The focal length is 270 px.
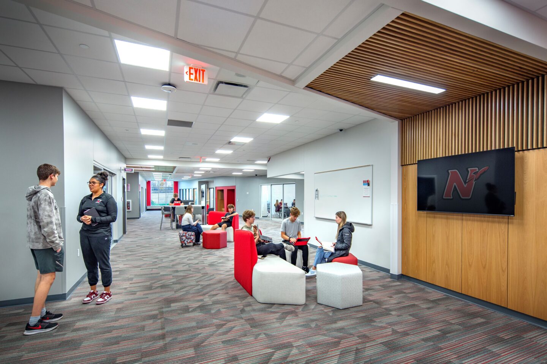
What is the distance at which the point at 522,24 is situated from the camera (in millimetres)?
2398

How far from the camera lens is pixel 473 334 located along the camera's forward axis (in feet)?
9.74

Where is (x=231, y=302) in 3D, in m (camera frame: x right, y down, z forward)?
(-0.60, 1.71, 3.77)

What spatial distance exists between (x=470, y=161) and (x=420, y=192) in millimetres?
933

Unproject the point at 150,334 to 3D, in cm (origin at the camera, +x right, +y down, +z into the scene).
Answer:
(-134, 167, 290)

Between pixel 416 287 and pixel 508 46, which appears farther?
pixel 416 287

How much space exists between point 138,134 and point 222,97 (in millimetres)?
3988

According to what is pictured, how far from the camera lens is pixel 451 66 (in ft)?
9.89

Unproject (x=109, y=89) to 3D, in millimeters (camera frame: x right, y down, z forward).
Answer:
(-2544, -1439, 4152)

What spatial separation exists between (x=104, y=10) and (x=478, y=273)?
17.8ft

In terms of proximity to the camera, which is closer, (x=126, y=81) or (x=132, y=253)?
(x=126, y=81)

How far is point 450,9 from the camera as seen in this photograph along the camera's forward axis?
2082 millimetres

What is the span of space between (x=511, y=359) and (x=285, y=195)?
13.1 metres

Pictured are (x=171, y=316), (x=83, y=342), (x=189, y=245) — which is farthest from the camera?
(x=189, y=245)

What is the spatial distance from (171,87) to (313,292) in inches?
150

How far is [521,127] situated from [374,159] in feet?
8.22

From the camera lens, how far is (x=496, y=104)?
3643 mm

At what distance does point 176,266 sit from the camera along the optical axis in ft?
18.9

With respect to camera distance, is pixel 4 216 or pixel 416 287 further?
pixel 416 287

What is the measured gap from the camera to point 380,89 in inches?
148

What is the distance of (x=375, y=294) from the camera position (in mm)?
4129

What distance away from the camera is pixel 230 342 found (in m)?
2.76

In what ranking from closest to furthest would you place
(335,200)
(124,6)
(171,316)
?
1. (124,6)
2. (171,316)
3. (335,200)
